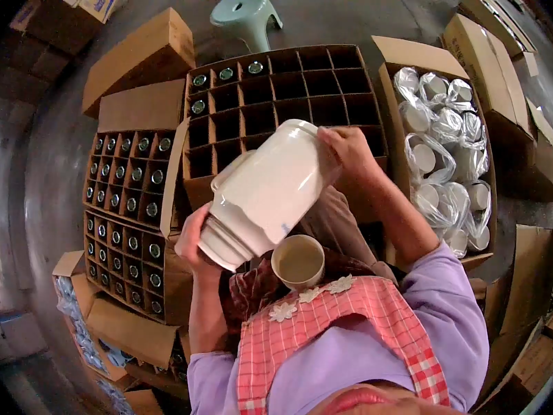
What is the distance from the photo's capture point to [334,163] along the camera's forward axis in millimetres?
349

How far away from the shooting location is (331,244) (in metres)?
0.407

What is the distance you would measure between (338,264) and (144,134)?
0.806m

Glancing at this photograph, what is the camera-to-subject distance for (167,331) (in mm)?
623

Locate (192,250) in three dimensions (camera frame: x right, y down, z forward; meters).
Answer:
(-0.119, 0.060, 0.281)

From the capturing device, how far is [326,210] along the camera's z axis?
0.409 metres

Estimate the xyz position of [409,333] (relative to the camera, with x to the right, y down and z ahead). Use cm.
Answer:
(14.5, 13.6, 17.0)

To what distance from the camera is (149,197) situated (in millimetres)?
689

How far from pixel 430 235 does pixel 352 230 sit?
6.41 inches

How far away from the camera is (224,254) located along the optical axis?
0.951 ft

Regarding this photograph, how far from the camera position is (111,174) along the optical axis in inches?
27.74

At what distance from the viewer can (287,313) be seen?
27.6 cm

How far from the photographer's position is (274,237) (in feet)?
0.987

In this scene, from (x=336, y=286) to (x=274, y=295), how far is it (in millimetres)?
188

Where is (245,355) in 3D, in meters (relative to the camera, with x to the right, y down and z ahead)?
(-0.041, 0.191, 0.227)
